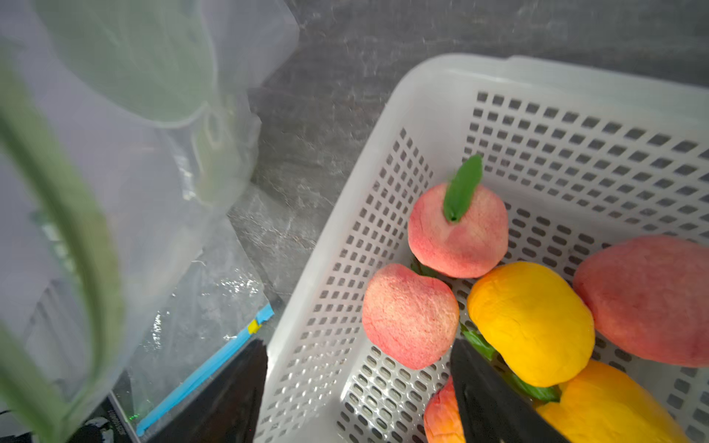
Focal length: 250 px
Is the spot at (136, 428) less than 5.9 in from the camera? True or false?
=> False.
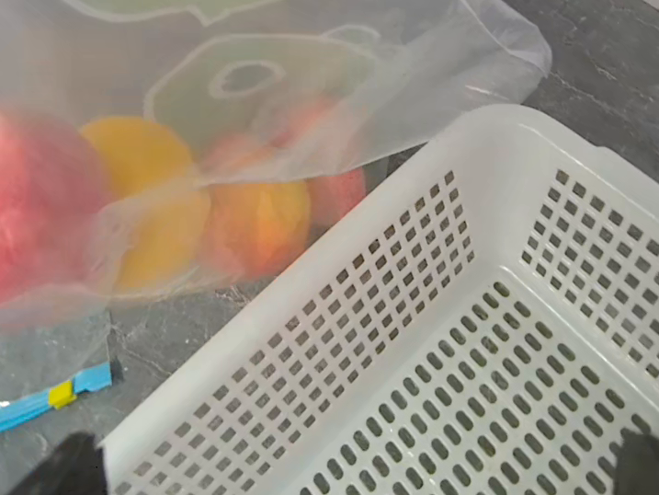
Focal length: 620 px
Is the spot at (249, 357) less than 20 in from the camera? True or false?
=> True.
